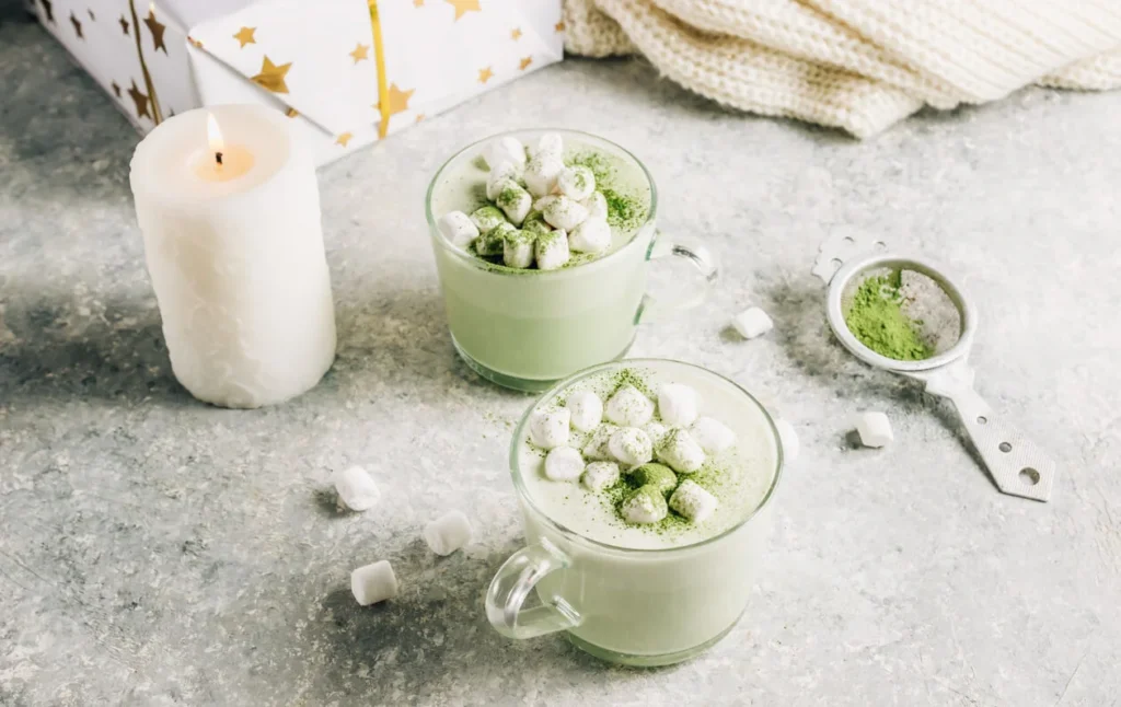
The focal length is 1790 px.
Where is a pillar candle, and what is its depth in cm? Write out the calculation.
Location: (237, 253)
Endpoints: (207, 107), (266, 404)
Span in the image = √((266 - 207)² + (404 - 107)²) = 303 px
Actual span ≈ 10.9 cm
Depth = focal length × actual span / span in the image = 1790 × 10.9 / 303 = 64.4 cm
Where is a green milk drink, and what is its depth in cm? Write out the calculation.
Location: (545, 301)
Endpoints: (482, 373), (625, 151)
Span in the image = √((625 - 482)² + (373 - 151)²) = 264 px
Actual span ≈ 9.9 cm
Depth = focal length × actual span / span in the image = 1790 × 9.9 / 264 = 67.1 cm
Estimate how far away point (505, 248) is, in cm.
64.9
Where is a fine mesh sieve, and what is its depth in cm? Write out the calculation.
Location: (946, 345)
Endpoints: (841, 235), (1049, 496)
Span in the image = √((1049 - 841)² + (496 - 235)²) = 334 px
Actual span ≈ 13.2 cm
Depth = focal length × actual span / span in the image = 1790 × 13.2 / 334 = 70.7 cm
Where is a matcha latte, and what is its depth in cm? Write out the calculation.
Location: (640, 510)
Endpoints: (589, 651), (692, 367)
Span in the image = √((692 - 589)² + (651 - 367)²) = 302 px
Actual span ≈ 9.8 cm
Depth = focal length × actual span / span in the image = 1790 × 9.8 / 302 = 58.1 cm
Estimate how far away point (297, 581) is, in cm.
63.1
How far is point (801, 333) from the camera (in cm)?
71.9
